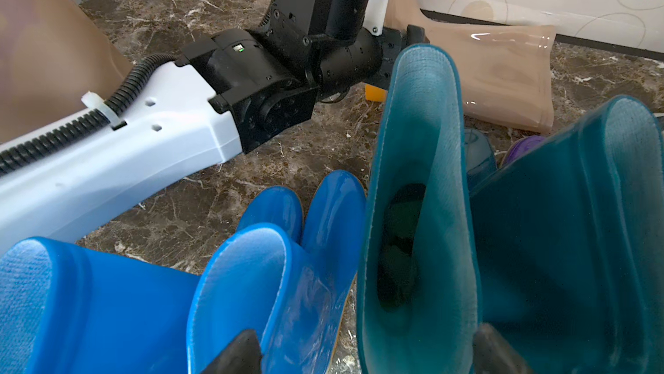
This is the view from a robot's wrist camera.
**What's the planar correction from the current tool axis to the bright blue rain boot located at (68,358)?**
left 13.3 centimetres, down 3.8 centimetres

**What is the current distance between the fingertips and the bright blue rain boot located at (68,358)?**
14.0 centimetres

